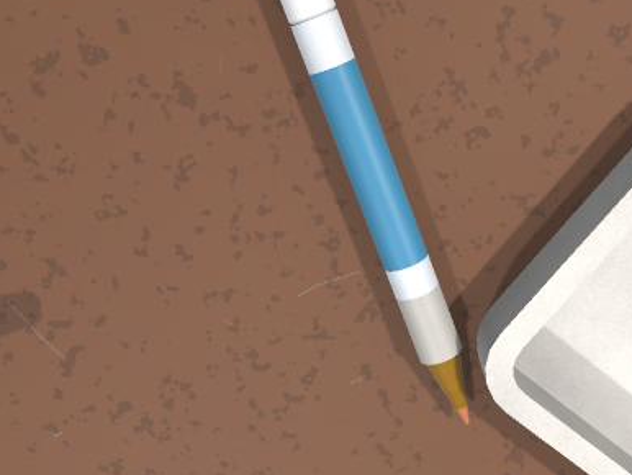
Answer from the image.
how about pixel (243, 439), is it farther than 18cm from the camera Yes
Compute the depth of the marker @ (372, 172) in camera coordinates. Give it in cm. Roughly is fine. 26cm
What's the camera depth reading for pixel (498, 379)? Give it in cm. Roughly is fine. 27cm
